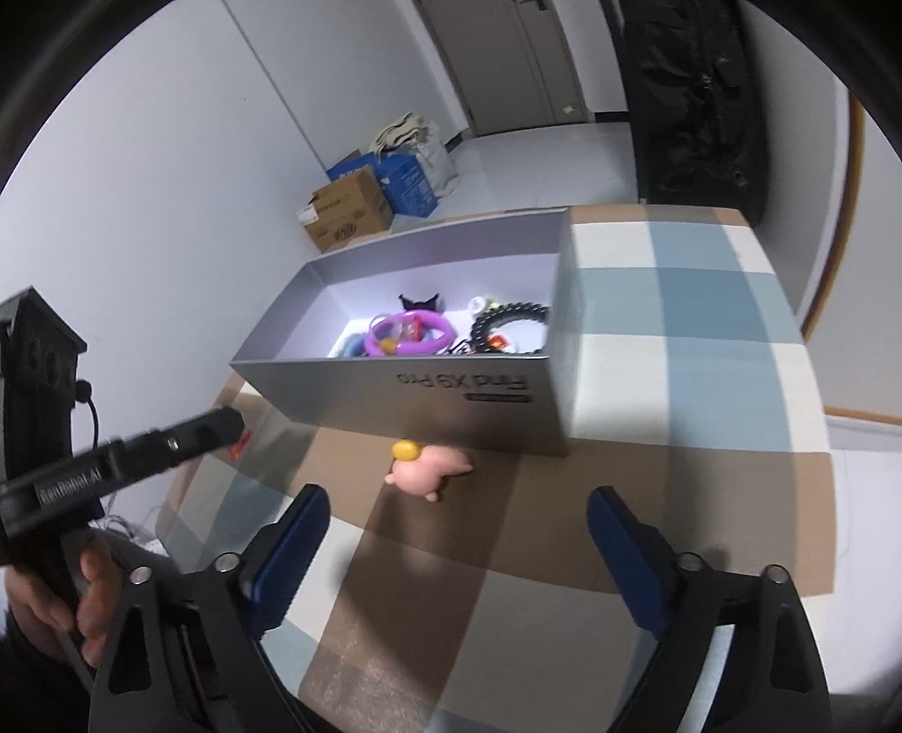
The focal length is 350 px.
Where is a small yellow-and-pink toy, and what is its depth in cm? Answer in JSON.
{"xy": [421, 469], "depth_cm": 14.0}
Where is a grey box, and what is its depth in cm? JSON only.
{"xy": [480, 400], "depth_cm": 12.2}
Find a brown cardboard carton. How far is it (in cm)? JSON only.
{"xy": [345, 210], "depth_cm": 98.7}
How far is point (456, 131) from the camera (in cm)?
198.6
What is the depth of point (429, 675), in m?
0.102
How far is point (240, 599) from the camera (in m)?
0.054
